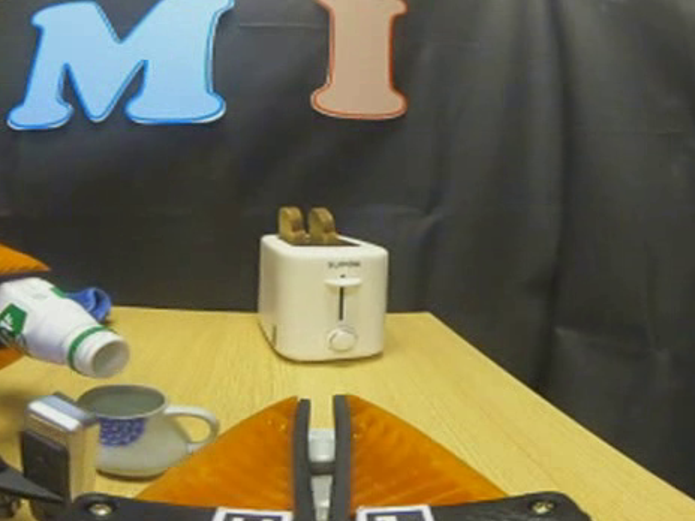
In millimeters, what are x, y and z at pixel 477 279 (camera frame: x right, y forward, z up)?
(203, 717, -35)

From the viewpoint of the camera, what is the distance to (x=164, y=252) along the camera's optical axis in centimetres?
68.4

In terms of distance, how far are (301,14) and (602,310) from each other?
0.675 metres

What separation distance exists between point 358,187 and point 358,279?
0.275 meters

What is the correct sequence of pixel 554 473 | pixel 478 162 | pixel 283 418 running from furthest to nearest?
pixel 478 162 → pixel 554 473 → pixel 283 418

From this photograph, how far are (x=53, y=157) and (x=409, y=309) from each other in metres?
0.632

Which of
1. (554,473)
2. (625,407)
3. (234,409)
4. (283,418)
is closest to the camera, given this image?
(283,418)

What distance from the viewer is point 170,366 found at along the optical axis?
0.479 meters

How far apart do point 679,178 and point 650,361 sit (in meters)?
0.262

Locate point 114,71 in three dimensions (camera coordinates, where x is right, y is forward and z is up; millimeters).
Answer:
(-355, 611, 332)

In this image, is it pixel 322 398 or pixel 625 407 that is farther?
pixel 625 407

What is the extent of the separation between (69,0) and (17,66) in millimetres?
159

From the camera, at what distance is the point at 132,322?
622 millimetres

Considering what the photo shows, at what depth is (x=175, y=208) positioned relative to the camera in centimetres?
67.1

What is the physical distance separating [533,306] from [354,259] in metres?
0.313

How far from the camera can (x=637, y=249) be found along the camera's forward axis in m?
0.533

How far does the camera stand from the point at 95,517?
0.063 meters

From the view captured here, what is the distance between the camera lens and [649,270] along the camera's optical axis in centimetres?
51.8

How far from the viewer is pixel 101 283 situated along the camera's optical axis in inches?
26.68

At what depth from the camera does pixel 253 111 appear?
0.669 meters

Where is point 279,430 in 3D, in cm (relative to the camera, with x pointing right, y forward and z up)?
(-1.7, 11.6, -5.1)

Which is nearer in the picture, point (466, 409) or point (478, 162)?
point (466, 409)
